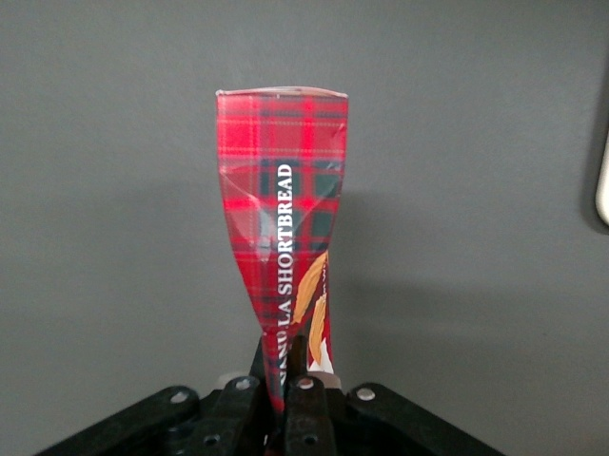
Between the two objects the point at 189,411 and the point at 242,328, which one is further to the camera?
the point at 242,328

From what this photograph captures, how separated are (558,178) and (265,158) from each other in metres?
0.34

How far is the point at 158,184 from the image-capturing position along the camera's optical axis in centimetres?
35.1

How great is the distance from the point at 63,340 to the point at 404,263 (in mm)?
350

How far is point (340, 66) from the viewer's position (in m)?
0.34

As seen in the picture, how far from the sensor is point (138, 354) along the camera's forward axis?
0.37 metres

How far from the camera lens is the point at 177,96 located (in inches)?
13.47

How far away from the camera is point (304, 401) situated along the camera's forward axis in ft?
0.35

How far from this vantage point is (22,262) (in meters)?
0.36

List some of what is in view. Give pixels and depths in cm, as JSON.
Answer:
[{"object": "red cookie box", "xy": [284, 237], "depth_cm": 12.9}]

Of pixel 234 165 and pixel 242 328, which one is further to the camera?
pixel 242 328

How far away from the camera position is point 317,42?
1.102 feet

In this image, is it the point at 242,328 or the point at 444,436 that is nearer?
the point at 444,436

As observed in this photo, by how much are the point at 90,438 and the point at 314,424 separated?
0.06m

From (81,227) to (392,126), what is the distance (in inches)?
12.36

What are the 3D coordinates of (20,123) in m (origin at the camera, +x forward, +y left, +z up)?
(0.346, 0.270, 0.103)

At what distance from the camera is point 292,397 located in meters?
0.11

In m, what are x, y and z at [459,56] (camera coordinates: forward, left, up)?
(0.337, -0.140, 0.162)
